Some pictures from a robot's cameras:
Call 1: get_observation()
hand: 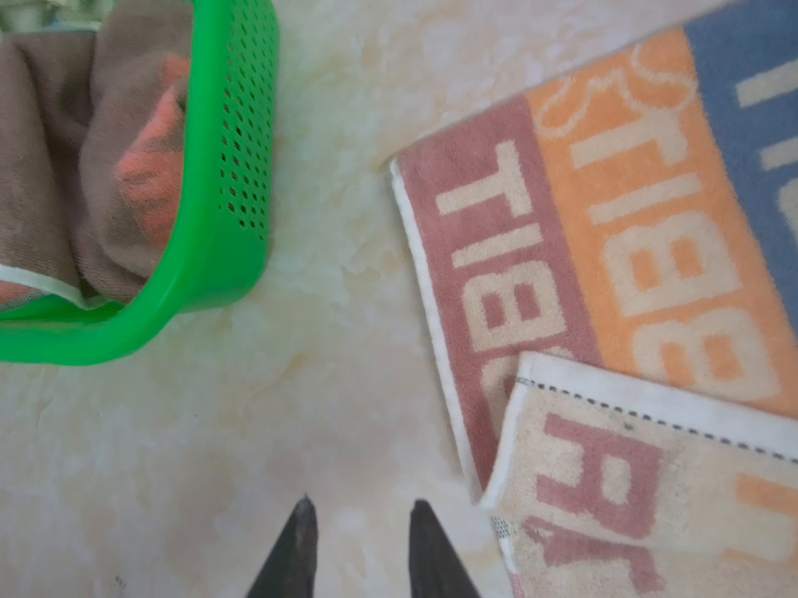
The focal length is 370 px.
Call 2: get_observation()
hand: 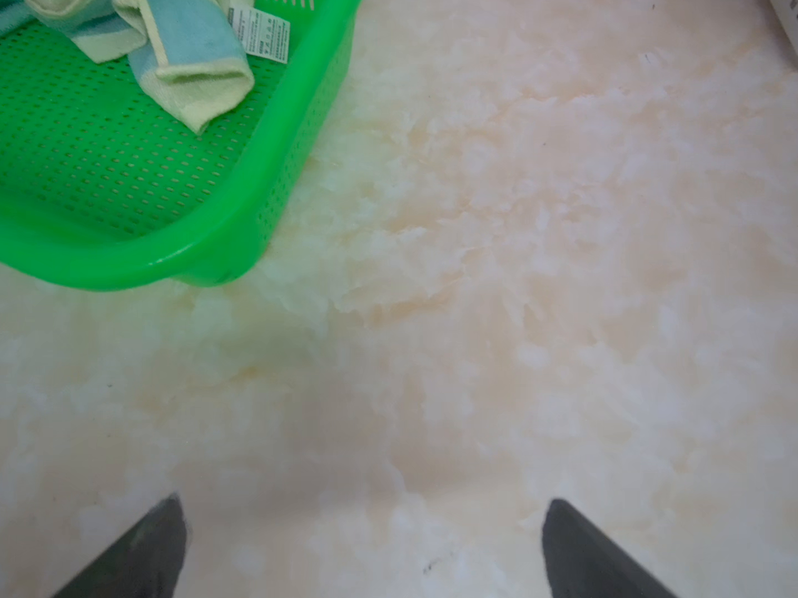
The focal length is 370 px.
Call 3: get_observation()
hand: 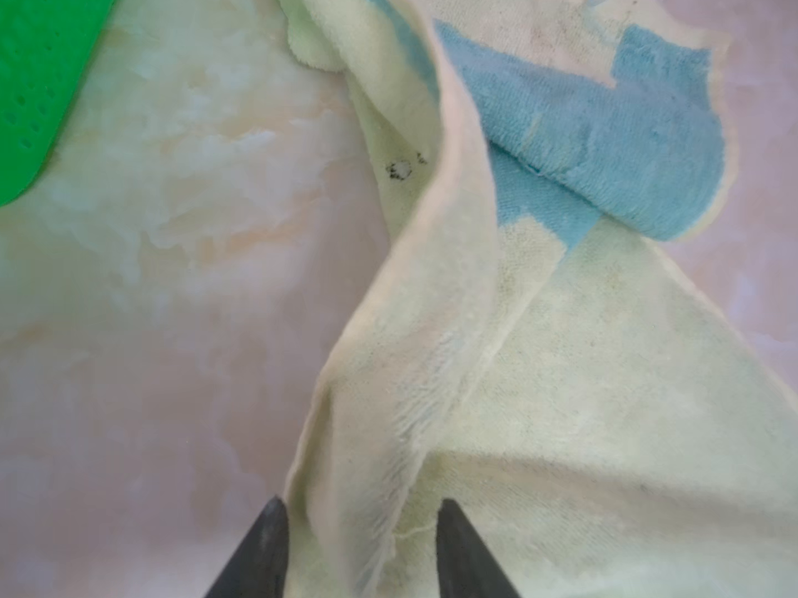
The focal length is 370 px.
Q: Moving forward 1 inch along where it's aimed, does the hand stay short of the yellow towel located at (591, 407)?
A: yes
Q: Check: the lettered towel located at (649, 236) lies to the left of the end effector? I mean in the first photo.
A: no
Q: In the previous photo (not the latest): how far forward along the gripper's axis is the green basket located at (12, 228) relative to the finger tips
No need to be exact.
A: 3 inches
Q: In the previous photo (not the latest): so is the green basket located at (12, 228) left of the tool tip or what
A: yes
